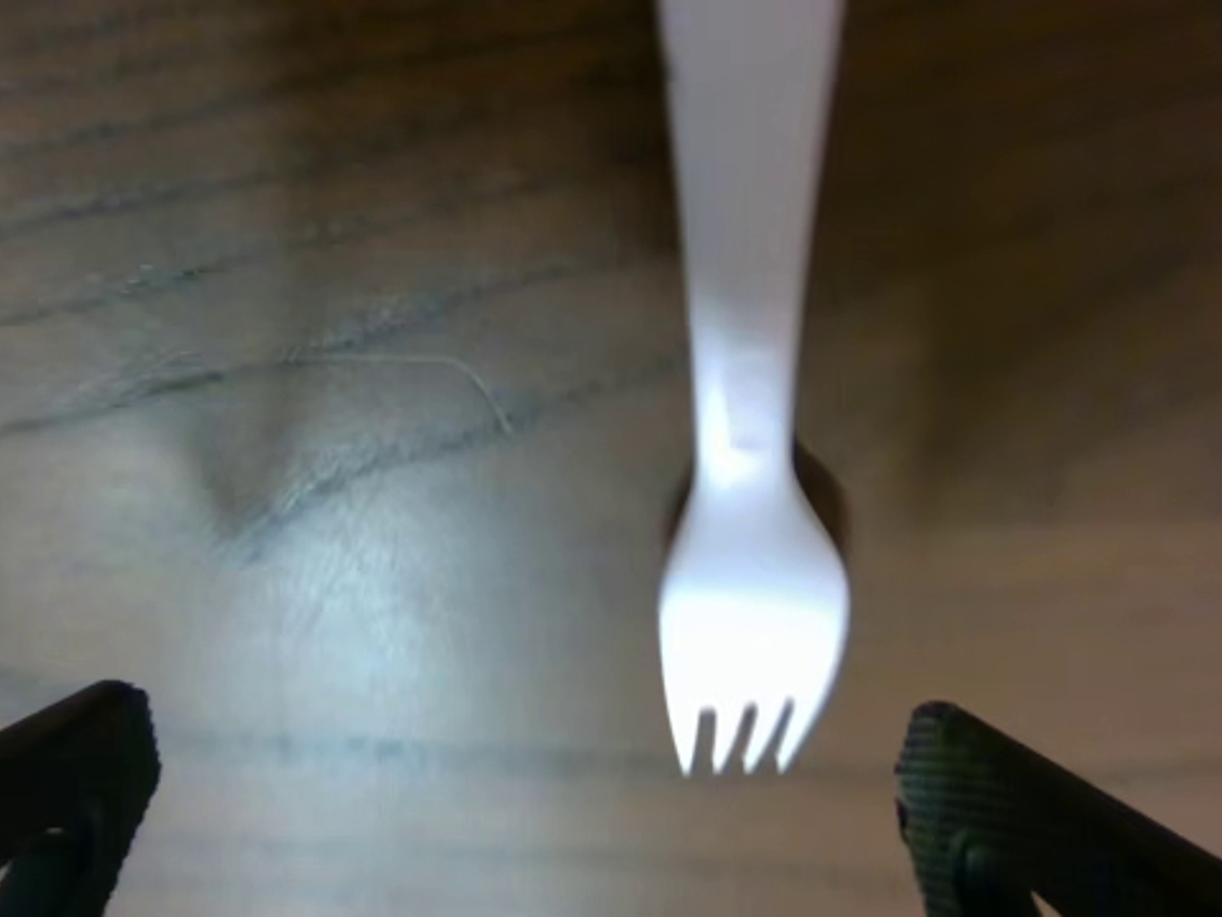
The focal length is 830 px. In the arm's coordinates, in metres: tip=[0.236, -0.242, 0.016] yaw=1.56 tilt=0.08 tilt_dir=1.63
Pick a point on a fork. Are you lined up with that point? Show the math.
Fork: pixel (757, 589)
Where the gripper would land: (505, 616)
Error right in the image: about 0.035 m
Error up in the image: about 0.007 m
Image right, in the arm's axes = (cos(yaw), sin(yaw)) = (cos(1.56), sin(1.56)) = (0.011, 1.000)
Image up, in the arm's axes = (-sin(yaw), cos(yaw)) = (-1.000, 0.011)
Move = error right * image right + error up * image up = 0.035 * (0.011, 1.000) + 0.007 * (-1.000, 0.011) = (-0.007, 0.035) m
New position = tip + move = (0.236, -0.242) + (-0.007, 0.035) = (0.229, -0.207) m
Length of the move = sqrt((-0.007)^2 + 0.035^2) = 0.036 m
Lined up (within 0.02 m)? 0.036 >= 0.02, so no
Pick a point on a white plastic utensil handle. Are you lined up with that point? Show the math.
White plastic utensil handle: pixel (749, 47)
Where the gripper would land: (505, 616)
Error right in the image: about 0.027 m
Error up in the image: about 0.074 m
Image right, in the arm's axes = (cos(yaw), sin(yaw)) = (cos(1.56), sin(1.56)) = (0.011, 1.000)
Image up, in the arm's axes = (-sin(yaw), cos(yaw)) = (-1.000, 0.011)
Move = error right * image right + error up * image up = 0.027 * (0.011, 1.000) + 0.074 * (-1.000, 0.011) = (-0.074, 0.028) m
New position = tip + move = (0.236, -0.242) + (-0.074, 0.028) = (0.162, -0.214) m
Length of the move = sqrt((-0.074)^2 + 0.028^2) = 0.079 m
Lined up (within 0.02 m)? 0.079 >= 0.02, so no
